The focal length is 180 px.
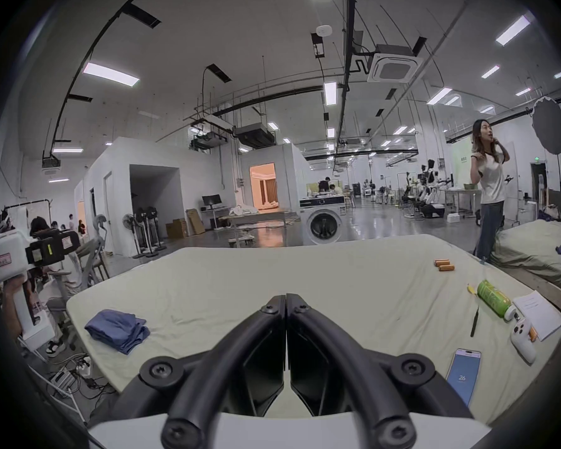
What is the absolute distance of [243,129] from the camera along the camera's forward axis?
5787 millimetres

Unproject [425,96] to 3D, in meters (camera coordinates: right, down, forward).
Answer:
(5.789, -5.131, 4.292)

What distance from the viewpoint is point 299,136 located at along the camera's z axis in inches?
354.85

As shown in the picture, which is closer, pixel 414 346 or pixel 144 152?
pixel 414 346

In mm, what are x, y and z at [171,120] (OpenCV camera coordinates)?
(-5245, -4836, 6535)

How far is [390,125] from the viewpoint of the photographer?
7.046 meters

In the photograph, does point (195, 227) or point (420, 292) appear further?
point (195, 227)

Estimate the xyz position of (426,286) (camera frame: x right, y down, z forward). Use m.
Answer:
(0.503, 0.222, 0.460)

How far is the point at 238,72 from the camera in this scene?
4473mm

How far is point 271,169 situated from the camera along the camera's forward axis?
765.7cm

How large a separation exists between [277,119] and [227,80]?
4.356 m

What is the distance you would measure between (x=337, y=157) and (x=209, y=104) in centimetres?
645.0

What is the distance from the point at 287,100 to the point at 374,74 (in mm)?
5355

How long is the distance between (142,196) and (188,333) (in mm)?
7754

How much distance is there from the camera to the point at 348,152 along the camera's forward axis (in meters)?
7.912

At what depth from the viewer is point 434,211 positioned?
3.498 metres

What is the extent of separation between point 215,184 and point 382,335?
759.6cm

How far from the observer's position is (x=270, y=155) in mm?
7242

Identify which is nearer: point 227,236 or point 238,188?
point 227,236

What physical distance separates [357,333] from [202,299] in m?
0.558

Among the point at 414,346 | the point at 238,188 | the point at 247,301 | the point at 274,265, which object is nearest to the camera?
the point at 414,346

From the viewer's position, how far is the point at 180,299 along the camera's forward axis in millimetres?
620

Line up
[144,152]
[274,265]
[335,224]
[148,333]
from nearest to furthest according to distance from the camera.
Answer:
1. [148,333]
2. [274,265]
3. [335,224]
4. [144,152]
